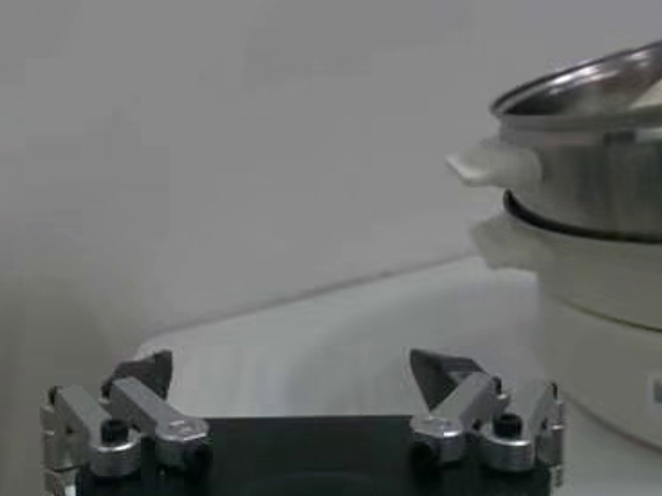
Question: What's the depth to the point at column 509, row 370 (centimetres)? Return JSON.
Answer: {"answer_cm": 51.3}

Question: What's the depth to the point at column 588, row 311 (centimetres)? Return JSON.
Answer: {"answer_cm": 39.7}

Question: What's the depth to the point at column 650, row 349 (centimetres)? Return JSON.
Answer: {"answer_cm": 36.4}

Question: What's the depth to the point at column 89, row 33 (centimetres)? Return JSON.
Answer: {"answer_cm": 65.8}

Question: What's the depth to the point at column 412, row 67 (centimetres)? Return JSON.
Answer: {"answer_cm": 70.3}

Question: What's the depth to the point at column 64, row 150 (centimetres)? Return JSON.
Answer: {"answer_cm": 69.6}

